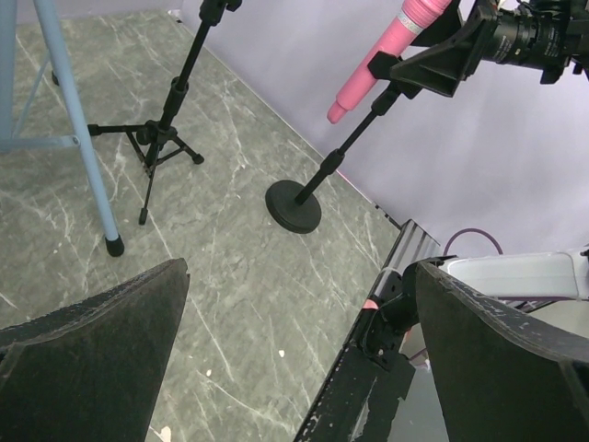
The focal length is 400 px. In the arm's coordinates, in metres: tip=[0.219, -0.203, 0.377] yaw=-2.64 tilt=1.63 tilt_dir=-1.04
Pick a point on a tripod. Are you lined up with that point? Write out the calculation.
Tripod: pixel (155, 133)
Going straight down, the gripper lands: below the image
Gap right in the image: about -0.086 m
Gap up in the image: about 0.349 m
Image right, in the arm's axes = (cos(yaw), sin(yaw)) = (cos(-2.64), sin(-2.64)) = (-0.877, -0.481)
Image up, in the arm's axes = (-sin(yaw), cos(yaw)) = (0.481, -0.877)
Move = gap right * image right + gap up * image up = -0.086 * (-0.877, -0.481) + 0.349 * (0.481, -0.877) = (0.243, -0.265) m
Target = tip + move = (0.219, -0.203) + (0.243, -0.265) = (0.462, -0.468) m
Distance to move = sqrt(0.243^2 + (-0.265)^2) = 0.360 m
Lined up (within 0.02 m)? 0.360 >= 0.02, so no
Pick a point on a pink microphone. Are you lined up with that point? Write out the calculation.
Pink microphone: pixel (361, 78)
Going straight down, the gripper lands: below the image
Gap right in the image: about 0.120 m
Gap up in the image: about 0.402 m
Image right, in the arm's axes = (cos(yaw), sin(yaw)) = (cos(-2.64), sin(-2.64)) = (-0.877, -0.481)
Image up, in the arm's axes = (-sin(yaw), cos(yaw)) = (0.481, -0.877)
Move = gap right * image right + gap up * image up = 0.120 * (-0.877, -0.481) + 0.402 * (0.481, -0.877) = (0.088, -0.410) m
Target = tip + move = (0.219, -0.203) + (0.088, -0.410) = (0.307, -0.613) m
Distance to move = sqrt(0.088^2 + (-0.410)^2) = 0.419 m
Lined up (within 0.02 m)? 0.419 >= 0.02, so no
